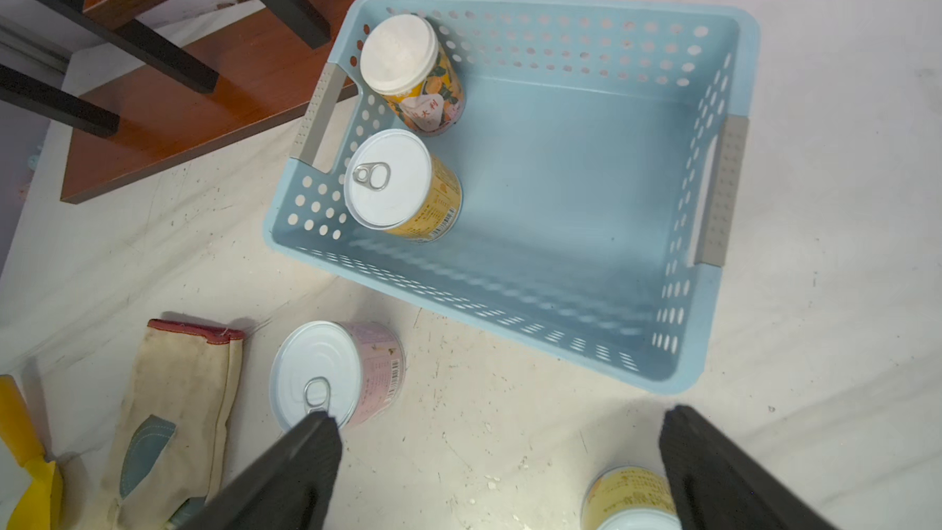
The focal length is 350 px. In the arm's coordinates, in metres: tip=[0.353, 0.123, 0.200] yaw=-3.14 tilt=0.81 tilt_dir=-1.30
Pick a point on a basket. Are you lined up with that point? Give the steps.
Basket: pixel (728, 81)
Where the gripper would land if it went straight down: (564, 376)
Error right in the picture ≈ 0.111 m
Error up in the picture ≈ 0.159 m
Picture right, in the arm's axes = (cos(yaw), sin(yaw)) = (cos(-3.14), sin(-3.14)) = (-1.000, -0.002)
Picture up, in the arm's axes = (-sin(yaw), cos(yaw)) = (0.002, -1.000)
Move = error right × picture right + error up × picture up = 0.111 × (-1.000, -0.002) + 0.159 × (0.002, -1.000) = (-0.111, -0.159) m
New position = tip + move = (0.353, 0.123) + (-0.111, -0.159) = (0.242, -0.036) m
Distance to move = √((-0.111)² + (-0.159)²) = 0.194 m
Lined up (within 0.02 m)? 0.194 ≥ 0.02, so no
